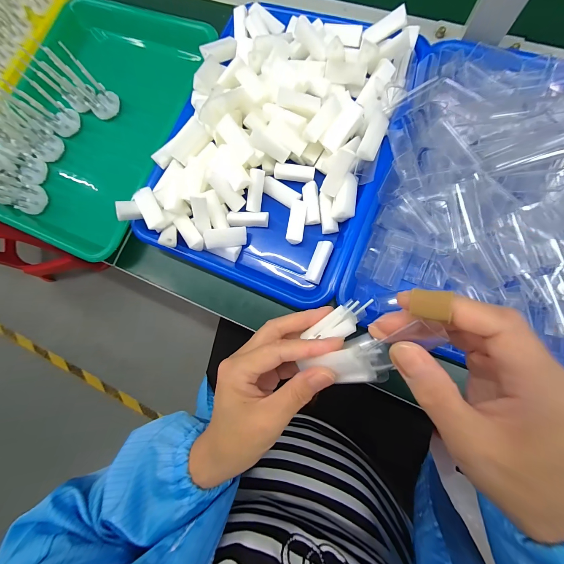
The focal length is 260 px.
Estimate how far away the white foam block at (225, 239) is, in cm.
28.8
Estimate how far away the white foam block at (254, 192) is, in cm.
29.2
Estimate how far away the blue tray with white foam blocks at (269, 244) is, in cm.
29.3
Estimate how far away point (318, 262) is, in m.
0.273
